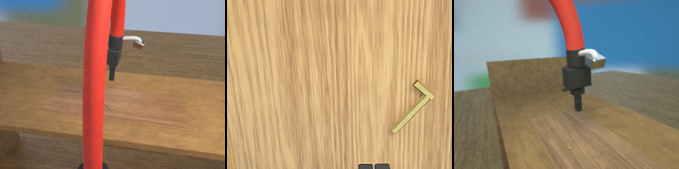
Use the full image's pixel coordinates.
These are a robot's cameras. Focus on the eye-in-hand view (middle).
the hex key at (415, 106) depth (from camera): 0.265m
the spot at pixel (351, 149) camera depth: 0.290m
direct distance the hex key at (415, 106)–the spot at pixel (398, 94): 0.018m
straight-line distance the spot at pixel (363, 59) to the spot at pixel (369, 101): 0.038m
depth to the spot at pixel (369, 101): 0.275m
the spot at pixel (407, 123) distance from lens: 0.276m
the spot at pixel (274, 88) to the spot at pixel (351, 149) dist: 0.089m
